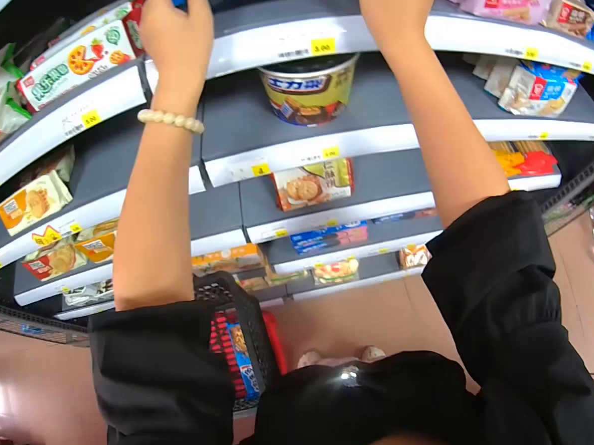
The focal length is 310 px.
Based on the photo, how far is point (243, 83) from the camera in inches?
20.95

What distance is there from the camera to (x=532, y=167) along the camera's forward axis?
0.658 m

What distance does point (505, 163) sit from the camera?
0.613 metres

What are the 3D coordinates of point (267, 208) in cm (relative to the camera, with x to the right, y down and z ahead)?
(-6.7, -3.2, 71.6)

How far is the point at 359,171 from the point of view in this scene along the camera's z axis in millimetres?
697

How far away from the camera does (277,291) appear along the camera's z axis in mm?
1300

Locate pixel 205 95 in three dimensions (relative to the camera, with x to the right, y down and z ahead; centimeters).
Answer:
(-17.5, -23.8, 52.9)

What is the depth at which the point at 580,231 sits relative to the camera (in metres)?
1.369

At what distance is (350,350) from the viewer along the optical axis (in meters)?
1.259

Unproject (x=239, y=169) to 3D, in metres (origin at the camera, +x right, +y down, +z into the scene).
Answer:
(-0.088, -0.081, 0.464)

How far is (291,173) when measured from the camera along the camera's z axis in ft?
2.069

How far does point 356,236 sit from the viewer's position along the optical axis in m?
0.906
